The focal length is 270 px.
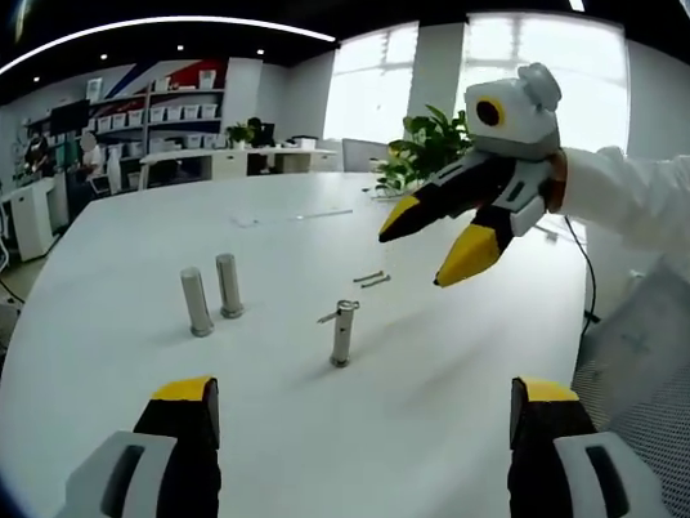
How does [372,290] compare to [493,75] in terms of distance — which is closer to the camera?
[372,290]

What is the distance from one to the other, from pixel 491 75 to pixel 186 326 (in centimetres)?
304.0

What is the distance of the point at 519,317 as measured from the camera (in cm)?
31.5

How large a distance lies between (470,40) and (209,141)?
14.969 feet

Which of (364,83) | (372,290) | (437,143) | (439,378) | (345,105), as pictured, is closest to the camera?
(439,378)

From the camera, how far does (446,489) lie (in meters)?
0.122

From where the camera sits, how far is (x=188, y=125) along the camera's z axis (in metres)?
4.014

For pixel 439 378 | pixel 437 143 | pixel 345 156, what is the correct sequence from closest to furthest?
pixel 439 378
pixel 437 143
pixel 345 156

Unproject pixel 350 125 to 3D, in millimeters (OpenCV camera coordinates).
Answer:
(67, -1993, 3745)

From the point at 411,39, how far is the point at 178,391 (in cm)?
389.5

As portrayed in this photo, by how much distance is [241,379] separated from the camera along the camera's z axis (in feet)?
0.649

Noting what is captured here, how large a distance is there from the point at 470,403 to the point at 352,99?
4.253m

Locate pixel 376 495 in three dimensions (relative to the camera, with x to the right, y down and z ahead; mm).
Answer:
(17, 146, 121)

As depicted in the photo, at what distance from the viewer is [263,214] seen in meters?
0.594

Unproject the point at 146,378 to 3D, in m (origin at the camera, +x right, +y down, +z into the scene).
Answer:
(-0.173, 0.100, 0.172)

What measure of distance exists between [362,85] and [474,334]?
4.077 m

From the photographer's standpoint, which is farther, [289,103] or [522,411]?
[289,103]

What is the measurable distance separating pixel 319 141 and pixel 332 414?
4.635 meters

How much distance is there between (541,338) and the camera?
274mm

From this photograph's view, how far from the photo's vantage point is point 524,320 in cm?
31.0

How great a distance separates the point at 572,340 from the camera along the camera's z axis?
266mm

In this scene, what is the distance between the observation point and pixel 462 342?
0.266 meters

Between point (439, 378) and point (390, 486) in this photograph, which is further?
point (439, 378)
